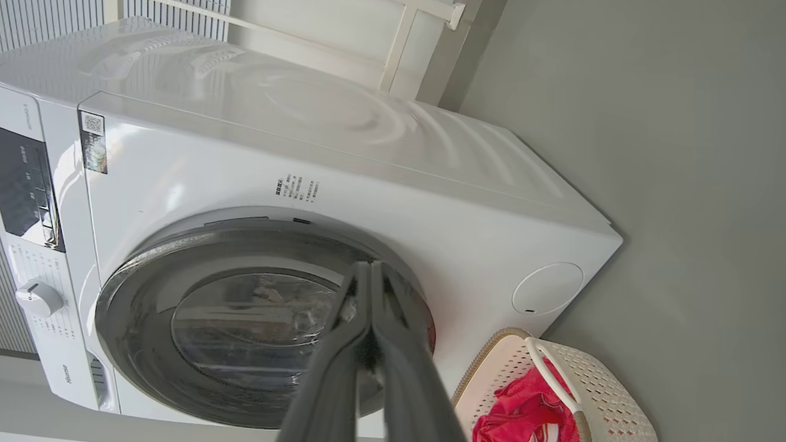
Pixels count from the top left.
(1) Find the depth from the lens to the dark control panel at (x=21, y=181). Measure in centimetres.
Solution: About 41.9 centimetres.
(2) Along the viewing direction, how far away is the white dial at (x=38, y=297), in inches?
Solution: 19.4 inches or so.
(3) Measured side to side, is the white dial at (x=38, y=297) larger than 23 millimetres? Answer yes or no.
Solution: yes
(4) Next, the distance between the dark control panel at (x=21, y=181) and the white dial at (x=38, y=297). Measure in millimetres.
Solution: Roughly 169 millimetres in a straight line.
